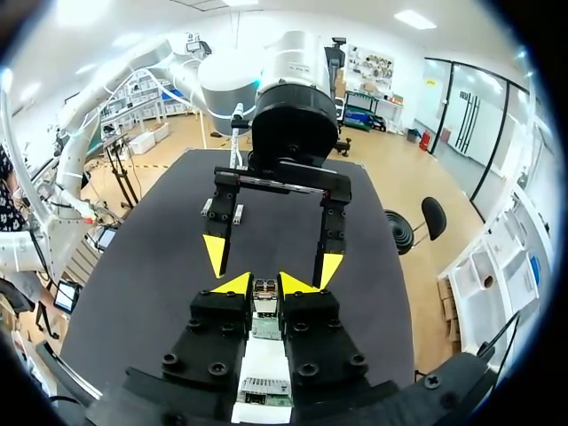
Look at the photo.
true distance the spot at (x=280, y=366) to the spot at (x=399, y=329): 215 mm
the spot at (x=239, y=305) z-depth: 75 mm
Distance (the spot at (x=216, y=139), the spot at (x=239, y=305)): 2849 mm
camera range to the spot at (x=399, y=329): 219 mm
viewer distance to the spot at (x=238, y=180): 175 mm
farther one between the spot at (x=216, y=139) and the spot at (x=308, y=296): The spot at (x=216, y=139)
